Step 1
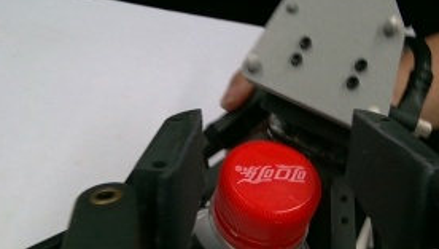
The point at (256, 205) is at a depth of 9 cm.
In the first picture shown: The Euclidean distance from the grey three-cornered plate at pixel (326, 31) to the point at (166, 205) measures 11 cm.
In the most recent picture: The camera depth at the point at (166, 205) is 8 cm.
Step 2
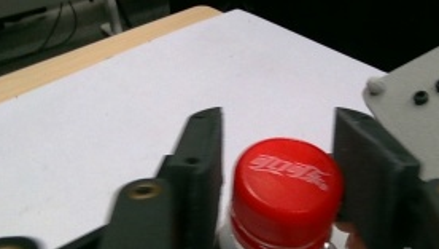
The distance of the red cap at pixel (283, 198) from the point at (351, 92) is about 41 cm.
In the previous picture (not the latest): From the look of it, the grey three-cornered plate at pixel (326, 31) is 15 cm from the camera.
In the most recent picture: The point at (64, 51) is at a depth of 173 cm.
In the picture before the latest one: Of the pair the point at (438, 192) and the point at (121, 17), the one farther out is the point at (121, 17).
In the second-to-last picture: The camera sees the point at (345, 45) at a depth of 15 cm.
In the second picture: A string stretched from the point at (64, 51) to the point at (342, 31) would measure 133 cm.
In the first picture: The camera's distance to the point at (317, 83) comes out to 15 cm.
